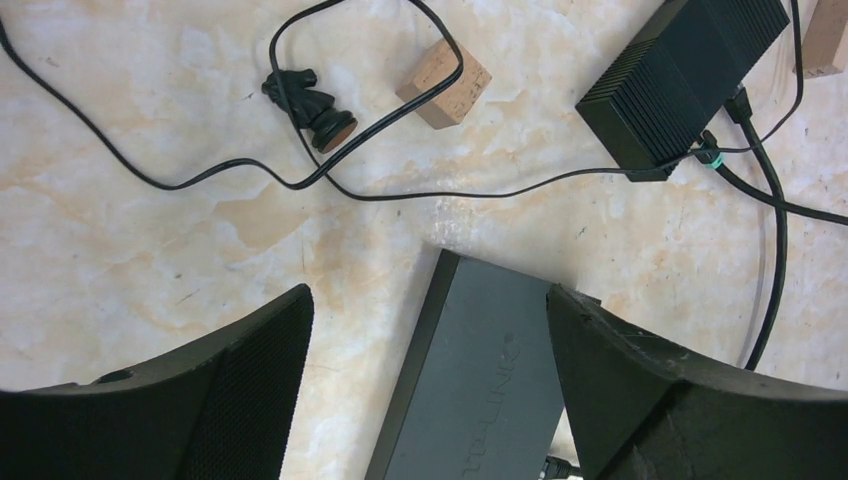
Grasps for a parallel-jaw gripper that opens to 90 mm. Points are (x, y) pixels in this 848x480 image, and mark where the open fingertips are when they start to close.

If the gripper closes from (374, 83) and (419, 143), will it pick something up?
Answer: Yes

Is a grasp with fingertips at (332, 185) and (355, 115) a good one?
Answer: No

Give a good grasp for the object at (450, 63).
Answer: [[371, 71], [457, 154]]

